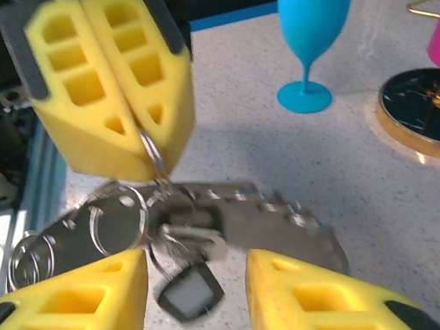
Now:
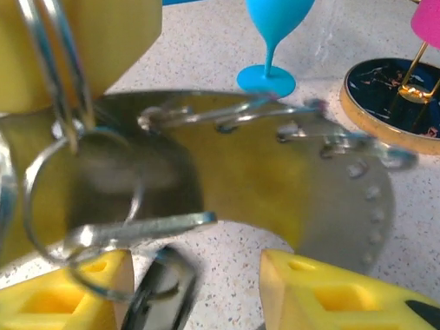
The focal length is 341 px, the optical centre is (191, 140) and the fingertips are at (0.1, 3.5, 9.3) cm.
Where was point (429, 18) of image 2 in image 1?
out of view
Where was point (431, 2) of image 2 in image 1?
out of view
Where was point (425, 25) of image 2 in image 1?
[438, 54]
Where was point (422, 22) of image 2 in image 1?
[435, 50]
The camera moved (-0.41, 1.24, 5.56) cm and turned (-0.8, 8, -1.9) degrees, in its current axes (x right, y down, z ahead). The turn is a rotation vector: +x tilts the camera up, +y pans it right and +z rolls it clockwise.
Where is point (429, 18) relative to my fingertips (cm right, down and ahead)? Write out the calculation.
Match in image 1: out of view, so can't triangulate
Estimated depth ≈ 22.5 cm
Right of the camera ≈ 15.9 cm
Down from the camera ≈ -8.2 cm
From the fingertips = (right, down, depth) - fingertips = (15.9, -8.2, 22.5) - (0.1, 3.5, 9.3) = (15.8, -11.7, 13.2) cm
Would closing now pinch that exact spot? no
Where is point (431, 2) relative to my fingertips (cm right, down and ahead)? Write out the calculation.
Match in image 1: out of view, so can't triangulate
Estimated depth ≈ 22.3 cm
Right of the camera ≈ 16.0 cm
Down from the camera ≈ -9.2 cm
From the fingertips = (right, down, depth) - fingertips = (16.0, -9.2, 22.3) - (0.1, 3.5, 9.3) = (15.9, -12.7, 13.0) cm
Would closing now pinch that exact spot? no
